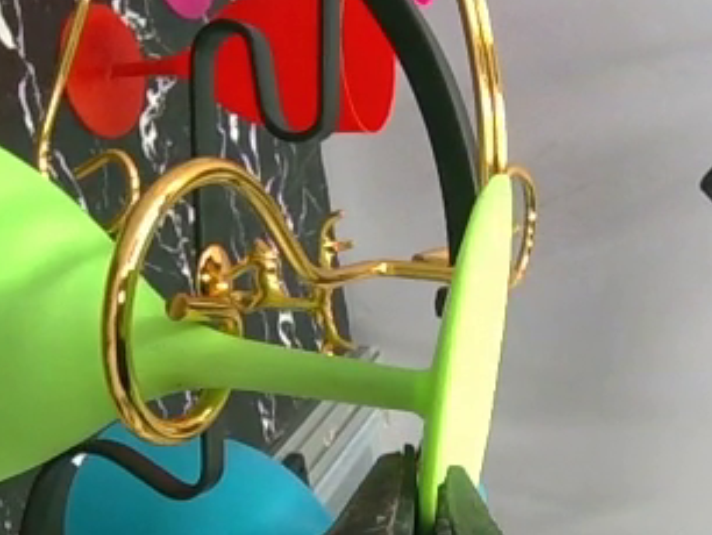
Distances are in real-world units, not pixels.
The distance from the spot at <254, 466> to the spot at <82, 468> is 8 cm.
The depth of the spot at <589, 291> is 81 cm.
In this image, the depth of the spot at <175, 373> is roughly 15 cm.
